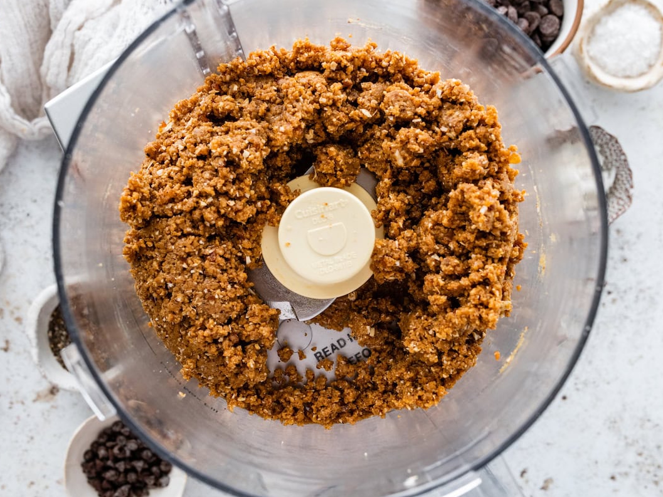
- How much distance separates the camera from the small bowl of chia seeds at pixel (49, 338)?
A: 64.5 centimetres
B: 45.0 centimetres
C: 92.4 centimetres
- A
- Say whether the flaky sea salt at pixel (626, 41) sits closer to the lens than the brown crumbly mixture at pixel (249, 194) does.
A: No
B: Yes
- A
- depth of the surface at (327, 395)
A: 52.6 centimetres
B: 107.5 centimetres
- A
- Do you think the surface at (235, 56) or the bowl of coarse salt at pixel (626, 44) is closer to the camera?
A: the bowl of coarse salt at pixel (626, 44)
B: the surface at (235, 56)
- B
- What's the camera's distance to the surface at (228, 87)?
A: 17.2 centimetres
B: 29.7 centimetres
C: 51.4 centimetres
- C
